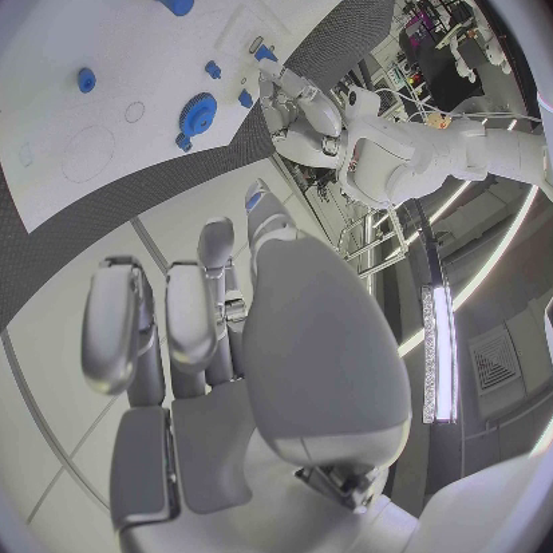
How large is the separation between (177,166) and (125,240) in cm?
87.3

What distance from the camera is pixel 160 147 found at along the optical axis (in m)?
0.210

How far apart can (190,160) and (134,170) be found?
13.6 cm

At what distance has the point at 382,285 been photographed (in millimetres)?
3041

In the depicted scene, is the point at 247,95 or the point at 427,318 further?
the point at 427,318

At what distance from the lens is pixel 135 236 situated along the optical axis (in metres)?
0.878

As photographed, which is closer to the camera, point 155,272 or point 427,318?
point 427,318

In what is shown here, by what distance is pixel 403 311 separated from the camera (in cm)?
241.7

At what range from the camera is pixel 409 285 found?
255.7 cm

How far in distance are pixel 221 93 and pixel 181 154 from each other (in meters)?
0.114

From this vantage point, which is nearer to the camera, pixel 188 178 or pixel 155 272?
pixel 188 178

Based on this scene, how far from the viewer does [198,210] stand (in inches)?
44.05

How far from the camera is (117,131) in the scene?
0.126 m

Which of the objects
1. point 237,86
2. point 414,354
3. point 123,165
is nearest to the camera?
point 123,165

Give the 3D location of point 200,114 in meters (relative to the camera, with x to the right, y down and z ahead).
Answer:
(-0.105, -0.182, 0.201)

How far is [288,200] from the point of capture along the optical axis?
4.395 feet

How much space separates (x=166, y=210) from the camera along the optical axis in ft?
3.364

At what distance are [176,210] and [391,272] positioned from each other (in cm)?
345.1

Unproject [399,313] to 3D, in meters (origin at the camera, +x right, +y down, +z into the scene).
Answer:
(1.921, 0.473, 2.456)

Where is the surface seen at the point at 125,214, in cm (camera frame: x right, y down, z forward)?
(-28.2, -9.2, 25.9)

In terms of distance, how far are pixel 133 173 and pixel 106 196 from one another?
49mm

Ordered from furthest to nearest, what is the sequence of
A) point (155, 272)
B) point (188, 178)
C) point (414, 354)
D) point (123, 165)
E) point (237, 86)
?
point (414, 354)
point (155, 272)
point (188, 178)
point (237, 86)
point (123, 165)

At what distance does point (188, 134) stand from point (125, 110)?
0.110 meters
